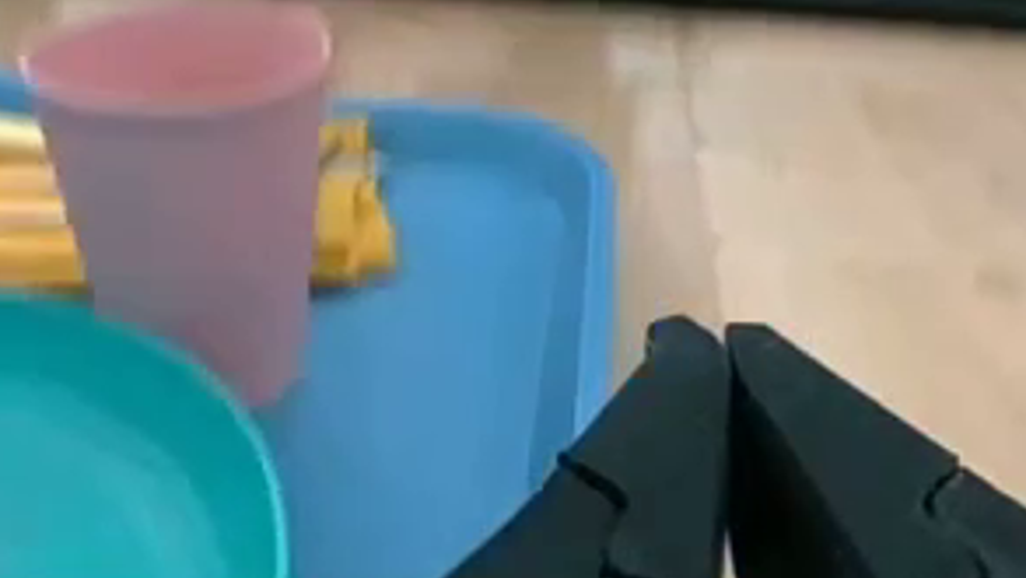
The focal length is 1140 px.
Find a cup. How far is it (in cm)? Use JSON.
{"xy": [197, 145], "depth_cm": 30.0}
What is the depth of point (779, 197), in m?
0.515
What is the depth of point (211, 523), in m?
0.288
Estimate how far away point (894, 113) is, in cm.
61.1
